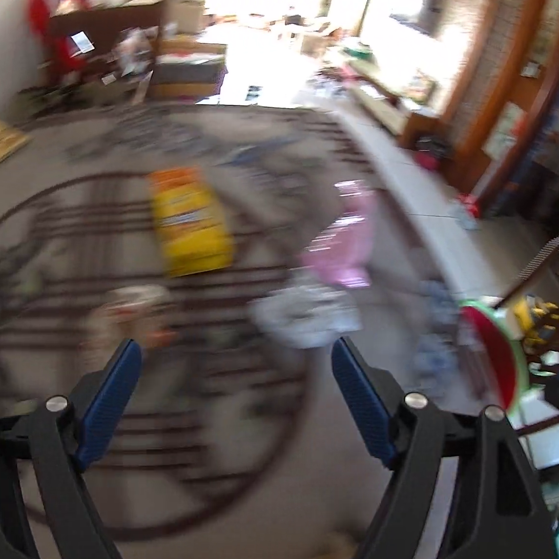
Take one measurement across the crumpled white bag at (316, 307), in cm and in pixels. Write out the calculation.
Physical span: about 7.9 cm
Opposite edges: (273, 339), (341, 290)
Apparent span = sqrt((341 - 273)^2 + (339 - 290)^2) = 84 px
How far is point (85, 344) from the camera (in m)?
0.248
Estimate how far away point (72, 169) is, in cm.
39.0
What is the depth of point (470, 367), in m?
0.274
